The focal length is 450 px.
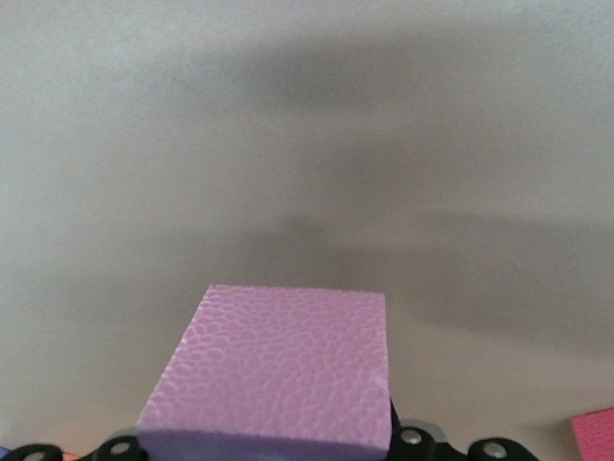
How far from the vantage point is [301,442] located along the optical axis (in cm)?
10.2

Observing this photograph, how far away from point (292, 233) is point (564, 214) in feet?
0.438

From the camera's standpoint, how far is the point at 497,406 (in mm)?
249

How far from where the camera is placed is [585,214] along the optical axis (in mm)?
195

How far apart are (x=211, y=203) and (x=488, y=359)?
176 mm

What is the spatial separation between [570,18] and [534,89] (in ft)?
0.091

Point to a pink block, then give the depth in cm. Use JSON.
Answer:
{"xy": [273, 385], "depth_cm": 11.6}

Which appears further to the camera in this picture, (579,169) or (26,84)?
(26,84)

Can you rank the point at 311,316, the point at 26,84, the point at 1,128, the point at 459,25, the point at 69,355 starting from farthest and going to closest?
the point at 69,355
the point at 1,128
the point at 26,84
the point at 459,25
the point at 311,316

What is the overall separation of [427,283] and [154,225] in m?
0.167

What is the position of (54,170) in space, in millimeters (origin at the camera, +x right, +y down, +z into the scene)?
(-162, -38, 290)

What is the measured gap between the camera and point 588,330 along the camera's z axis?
0.215m

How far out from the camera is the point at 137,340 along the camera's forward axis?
12.92 inches

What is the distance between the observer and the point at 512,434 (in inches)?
9.96

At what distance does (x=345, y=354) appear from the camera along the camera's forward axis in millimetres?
126

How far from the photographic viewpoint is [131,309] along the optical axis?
317 millimetres

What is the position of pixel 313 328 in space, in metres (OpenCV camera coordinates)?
(0.002, 0.030, 0.136)

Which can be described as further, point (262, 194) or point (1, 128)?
point (1, 128)
